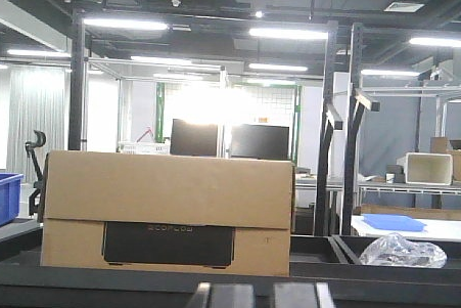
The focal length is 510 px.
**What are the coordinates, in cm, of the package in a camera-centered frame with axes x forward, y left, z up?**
96.1, 25.1, -6.8

